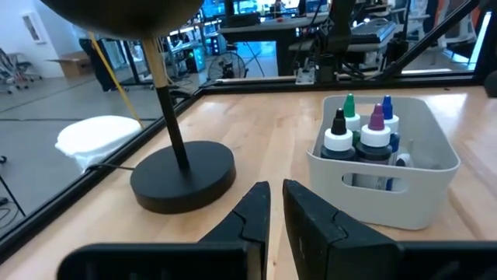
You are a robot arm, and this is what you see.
Question: How much approach distance remains between the fingertips and the bottle at x=373, y=148?
Answer: About 0.137 m.

Question: how much to nudge the hand left or right for the bottle at x=373, y=148
Answer: 0.112 m to the right.

